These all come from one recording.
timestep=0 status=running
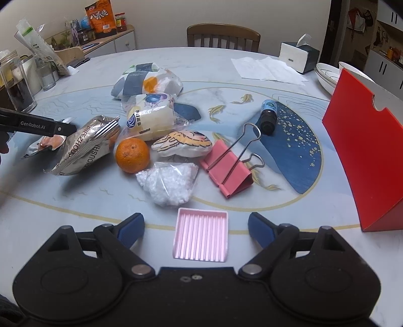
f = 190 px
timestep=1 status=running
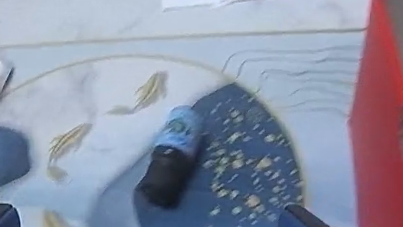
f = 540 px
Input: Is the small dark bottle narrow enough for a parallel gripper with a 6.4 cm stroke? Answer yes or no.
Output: Yes
